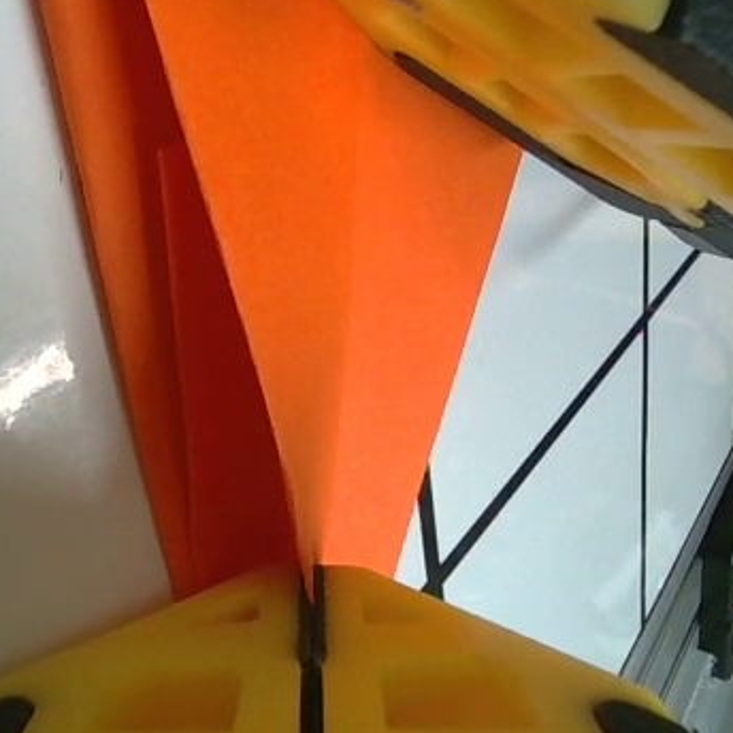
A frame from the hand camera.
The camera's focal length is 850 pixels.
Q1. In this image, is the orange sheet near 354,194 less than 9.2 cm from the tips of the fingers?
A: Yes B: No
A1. A

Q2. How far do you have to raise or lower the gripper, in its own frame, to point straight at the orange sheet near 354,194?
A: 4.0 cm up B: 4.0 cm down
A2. A

